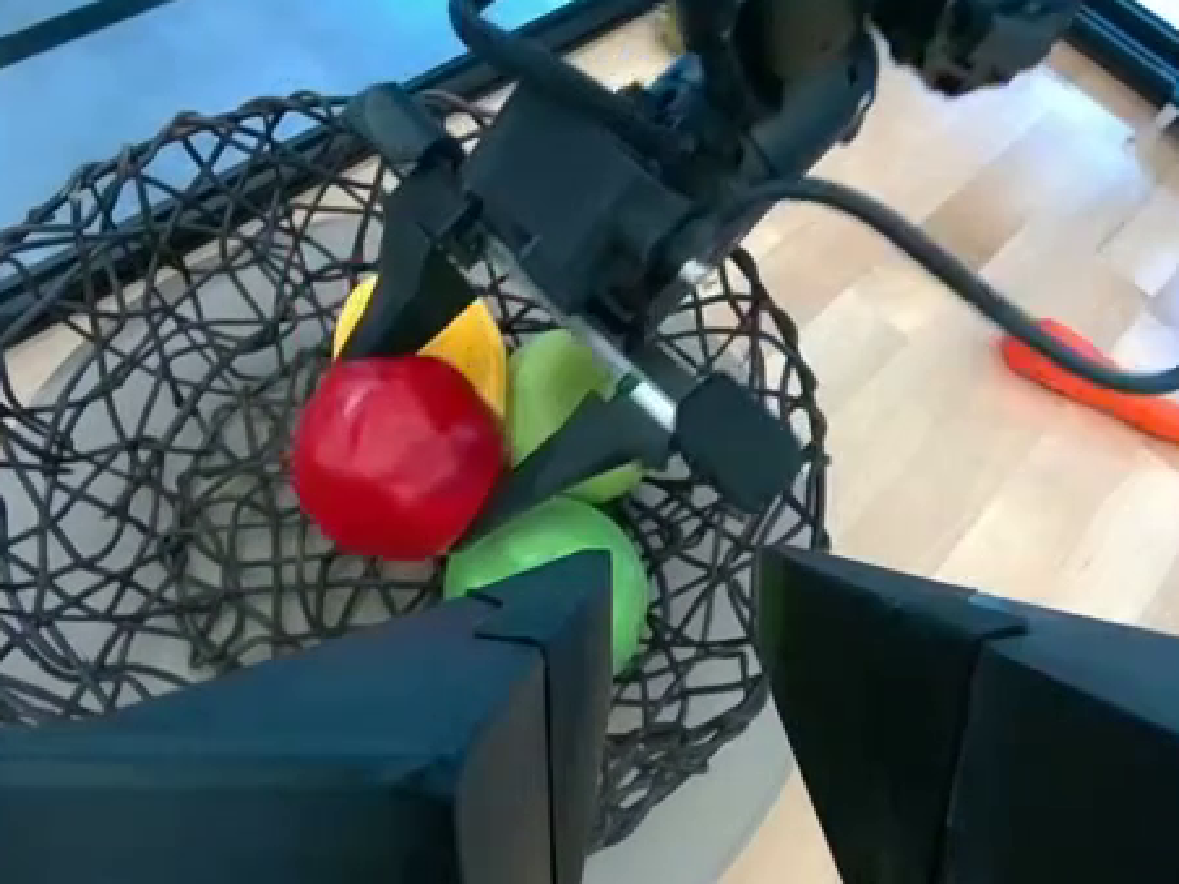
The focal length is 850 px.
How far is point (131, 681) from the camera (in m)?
0.327
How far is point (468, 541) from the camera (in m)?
0.294
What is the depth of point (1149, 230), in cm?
61.9
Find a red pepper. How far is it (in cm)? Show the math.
Pixel: (392, 455)
Edge pixels: (335, 541), (451, 367)
Size in the image = sqrt((451 - 335)**2 + (541 - 367)**2) = 209 px
True size ~ 6.8 cm
Depth = focal length * true size / size in the image = 850 * 6.8 / 209 = 27.7 cm
